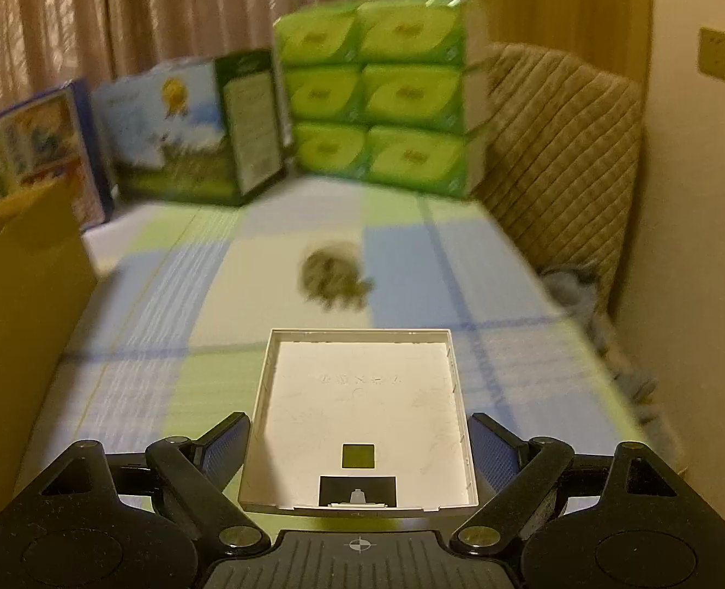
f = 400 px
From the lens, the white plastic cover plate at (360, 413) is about 14.1 cm away.
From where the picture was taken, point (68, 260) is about 32.8 cm away.
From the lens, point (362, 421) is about 13.8 cm away.
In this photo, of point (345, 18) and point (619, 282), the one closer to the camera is point (345, 18).
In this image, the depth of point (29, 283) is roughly 25.8 cm.
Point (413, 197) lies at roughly 50.5 cm from the camera.
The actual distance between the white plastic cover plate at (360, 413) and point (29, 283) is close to 30.6 cm.
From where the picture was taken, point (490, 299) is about 33.6 cm away.
